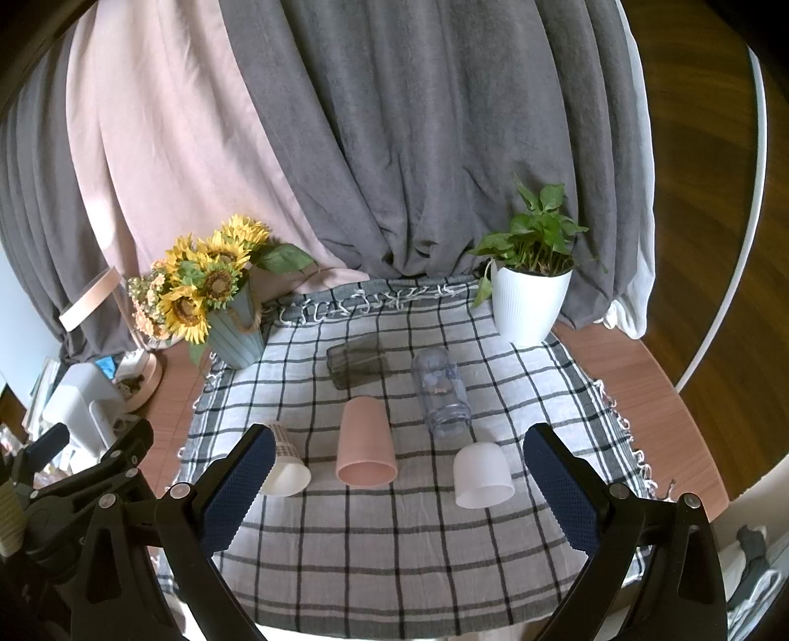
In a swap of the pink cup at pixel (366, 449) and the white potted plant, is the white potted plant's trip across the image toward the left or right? left
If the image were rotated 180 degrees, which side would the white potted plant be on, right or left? left
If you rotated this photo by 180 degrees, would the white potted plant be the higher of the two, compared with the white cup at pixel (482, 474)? no
